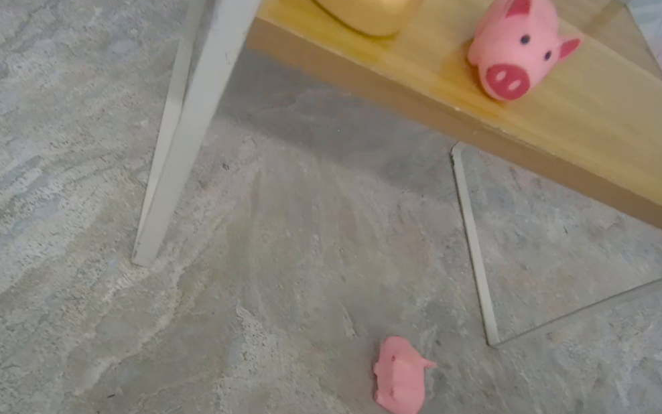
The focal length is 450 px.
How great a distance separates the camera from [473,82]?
20.3 cm

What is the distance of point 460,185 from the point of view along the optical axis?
18.50 inches

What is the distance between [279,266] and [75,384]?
0.482 ft

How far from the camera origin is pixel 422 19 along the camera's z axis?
0.21 metres

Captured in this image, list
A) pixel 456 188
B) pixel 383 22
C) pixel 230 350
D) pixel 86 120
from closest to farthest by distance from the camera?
pixel 383 22 < pixel 230 350 < pixel 86 120 < pixel 456 188

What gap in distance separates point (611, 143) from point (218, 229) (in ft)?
0.71

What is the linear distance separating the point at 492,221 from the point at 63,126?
0.38 m

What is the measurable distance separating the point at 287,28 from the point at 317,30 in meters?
0.01

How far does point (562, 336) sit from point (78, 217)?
41.3cm

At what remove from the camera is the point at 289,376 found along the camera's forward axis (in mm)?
265

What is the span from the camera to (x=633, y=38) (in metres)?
0.36

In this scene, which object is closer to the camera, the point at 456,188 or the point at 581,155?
the point at 581,155

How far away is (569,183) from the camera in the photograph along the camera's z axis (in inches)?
8.61

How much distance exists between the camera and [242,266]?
0.29m

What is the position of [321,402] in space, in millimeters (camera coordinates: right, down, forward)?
(-6, 114, 268)

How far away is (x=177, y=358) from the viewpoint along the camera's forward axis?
23.4 centimetres

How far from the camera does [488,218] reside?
1.531 ft

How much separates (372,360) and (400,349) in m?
0.03

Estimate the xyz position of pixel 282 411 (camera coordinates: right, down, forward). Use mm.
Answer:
(-29, 113, 251)

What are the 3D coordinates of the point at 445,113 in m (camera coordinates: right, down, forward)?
(0.041, -0.031, 0.185)

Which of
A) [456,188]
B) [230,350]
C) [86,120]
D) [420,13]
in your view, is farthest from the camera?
[456,188]

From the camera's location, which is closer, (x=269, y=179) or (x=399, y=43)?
(x=399, y=43)

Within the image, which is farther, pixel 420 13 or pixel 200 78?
pixel 420 13
